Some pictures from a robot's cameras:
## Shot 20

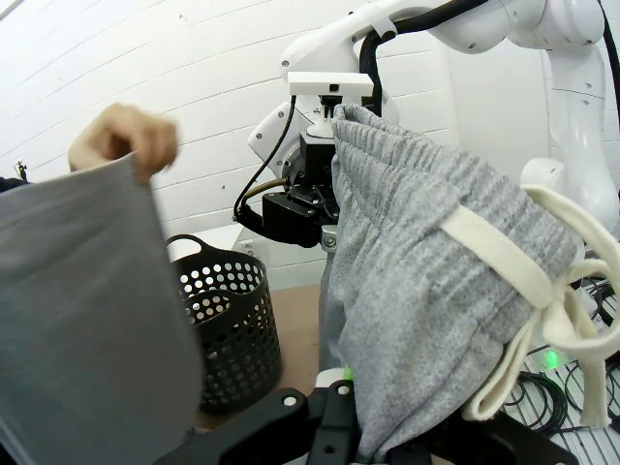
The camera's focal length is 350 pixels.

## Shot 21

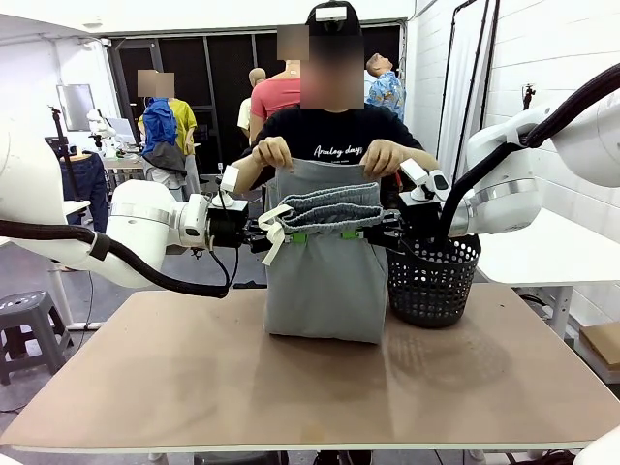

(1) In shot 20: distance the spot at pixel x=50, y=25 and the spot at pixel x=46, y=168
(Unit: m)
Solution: It's about 0.86m.
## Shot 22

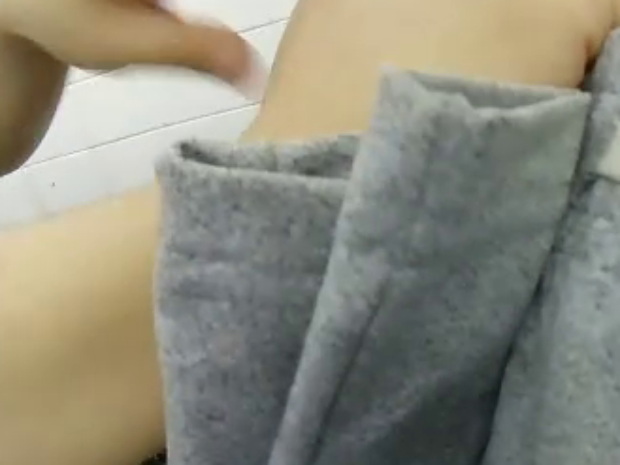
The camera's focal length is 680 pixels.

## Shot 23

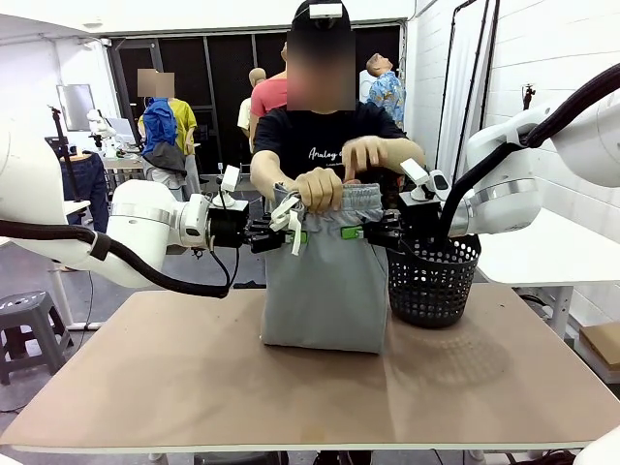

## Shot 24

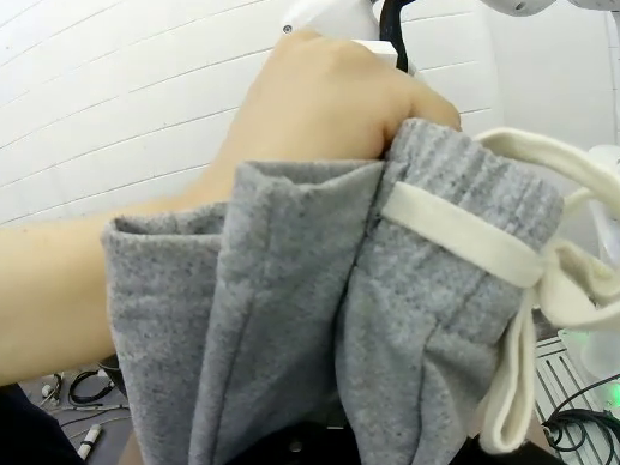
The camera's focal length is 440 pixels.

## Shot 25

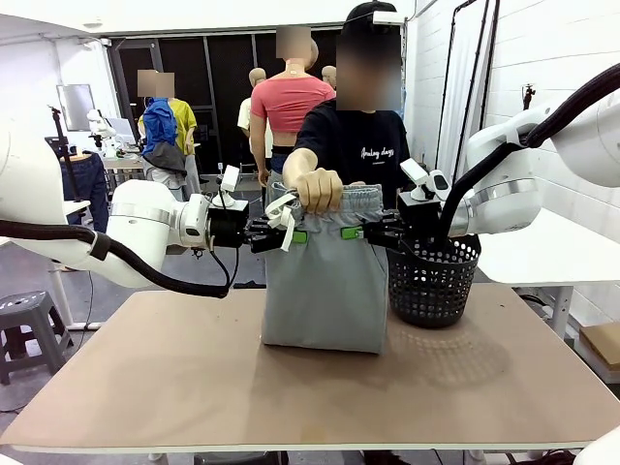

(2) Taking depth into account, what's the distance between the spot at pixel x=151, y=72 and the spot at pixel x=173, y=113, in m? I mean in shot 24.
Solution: My estimate is 0.19m.
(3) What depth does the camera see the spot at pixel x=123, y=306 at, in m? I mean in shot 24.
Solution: Approximately 0.08m.
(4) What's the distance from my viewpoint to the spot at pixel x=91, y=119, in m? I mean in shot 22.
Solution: I'd say 1.79m.
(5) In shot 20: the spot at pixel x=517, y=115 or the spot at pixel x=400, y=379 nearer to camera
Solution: The spot at pixel x=400, y=379 is in front.
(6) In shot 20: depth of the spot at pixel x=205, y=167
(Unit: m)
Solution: Close to 1.62m.
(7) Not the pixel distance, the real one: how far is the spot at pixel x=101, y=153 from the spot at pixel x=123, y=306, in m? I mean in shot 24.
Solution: roughly 1.83m
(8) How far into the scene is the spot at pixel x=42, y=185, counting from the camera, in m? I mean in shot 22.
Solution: 1.90m from the camera.
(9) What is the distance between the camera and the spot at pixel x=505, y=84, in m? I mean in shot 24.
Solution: It's roughly 1.47m from the lens.
